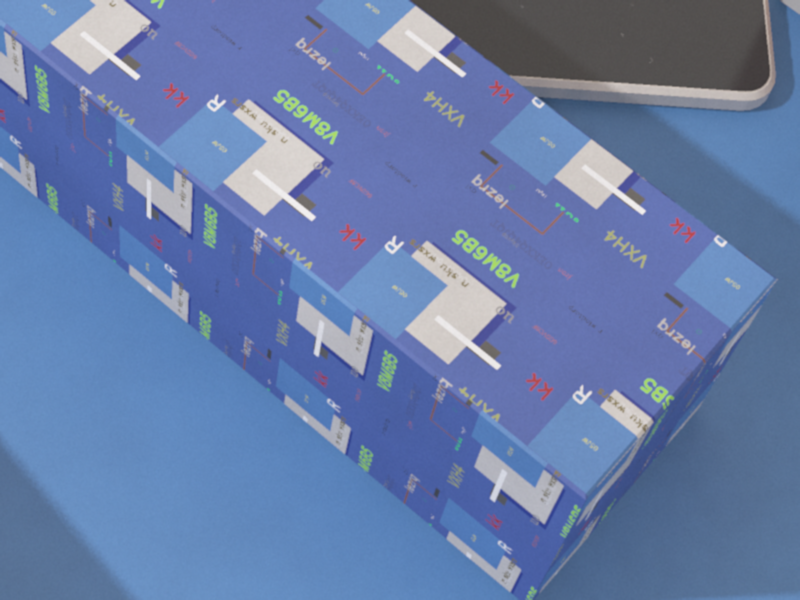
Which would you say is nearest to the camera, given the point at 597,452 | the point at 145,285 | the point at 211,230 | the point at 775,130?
the point at 597,452

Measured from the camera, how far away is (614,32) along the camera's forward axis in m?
0.540

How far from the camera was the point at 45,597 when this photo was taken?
45.6cm

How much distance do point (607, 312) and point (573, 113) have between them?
0.406 ft

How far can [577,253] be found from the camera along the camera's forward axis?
431 mm

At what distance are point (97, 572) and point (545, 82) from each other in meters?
0.183

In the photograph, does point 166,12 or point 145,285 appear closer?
point 166,12

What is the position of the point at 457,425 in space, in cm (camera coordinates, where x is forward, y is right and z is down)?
(42.3, 1.3, 2.8)

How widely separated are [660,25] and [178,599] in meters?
0.213

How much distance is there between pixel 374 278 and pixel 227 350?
0.076 m

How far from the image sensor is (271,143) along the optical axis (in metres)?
0.435

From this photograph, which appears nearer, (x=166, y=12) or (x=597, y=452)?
(x=597, y=452)

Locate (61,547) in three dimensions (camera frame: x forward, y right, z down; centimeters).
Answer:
(46.2, -8.1, 5.9)

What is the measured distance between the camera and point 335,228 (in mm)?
427

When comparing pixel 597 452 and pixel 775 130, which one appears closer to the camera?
pixel 597 452

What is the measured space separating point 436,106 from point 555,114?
28 millimetres

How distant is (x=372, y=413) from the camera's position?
45.1cm

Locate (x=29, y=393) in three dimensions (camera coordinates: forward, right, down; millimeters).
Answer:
(479, -92, 23)

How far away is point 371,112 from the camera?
0.442 metres

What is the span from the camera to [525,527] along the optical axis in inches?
17.16

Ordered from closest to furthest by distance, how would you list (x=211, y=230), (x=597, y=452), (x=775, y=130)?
(x=597, y=452) < (x=211, y=230) < (x=775, y=130)

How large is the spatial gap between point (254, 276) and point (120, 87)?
0.053 metres

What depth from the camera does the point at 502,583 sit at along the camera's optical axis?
0.468 meters
